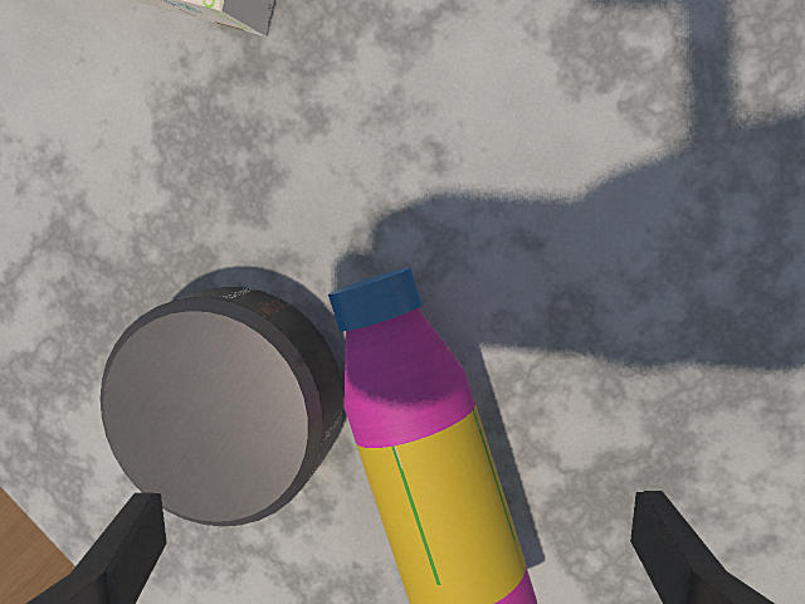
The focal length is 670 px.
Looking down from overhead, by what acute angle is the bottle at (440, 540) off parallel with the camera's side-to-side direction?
around 72 degrees

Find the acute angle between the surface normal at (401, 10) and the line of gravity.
around 0 degrees

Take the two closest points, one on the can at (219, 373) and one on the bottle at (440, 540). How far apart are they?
around 6 mm

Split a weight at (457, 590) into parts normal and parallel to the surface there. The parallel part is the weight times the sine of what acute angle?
around 4 degrees

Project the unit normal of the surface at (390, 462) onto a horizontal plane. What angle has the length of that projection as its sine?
around 18 degrees

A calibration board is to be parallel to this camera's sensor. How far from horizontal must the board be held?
around 14 degrees

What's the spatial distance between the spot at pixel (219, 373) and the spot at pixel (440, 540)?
around 93 mm

